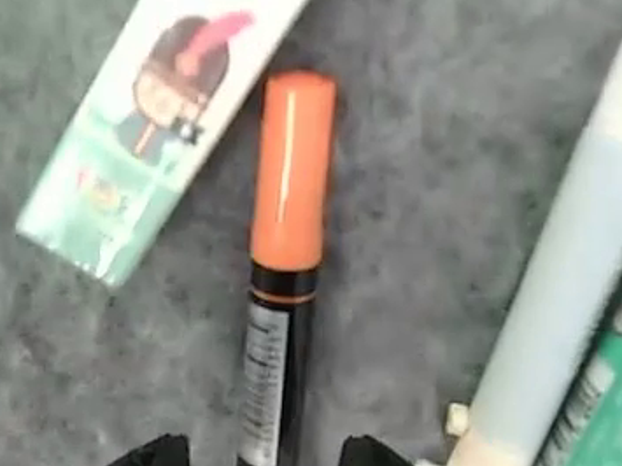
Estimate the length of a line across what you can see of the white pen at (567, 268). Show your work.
Actual size ≈ 1.3 cm
Endpoints: (533, 253), (614, 290)
Size in pixels = √((614 − 533)² + (290 − 253)²) = 89 px
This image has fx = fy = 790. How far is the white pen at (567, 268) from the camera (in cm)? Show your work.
Distance = focal length × actual size ÷ size in pixels = 790 × 1.3 ÷ 89 = 11.5 cm
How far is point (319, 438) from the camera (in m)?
0.146
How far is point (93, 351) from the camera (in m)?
0.139
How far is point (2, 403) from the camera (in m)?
0.145
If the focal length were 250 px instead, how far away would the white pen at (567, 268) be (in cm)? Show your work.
Distance = focal length × actual size ÷ size in pixels = 250 × 1.3 ÷ 89 = 3.7 cm
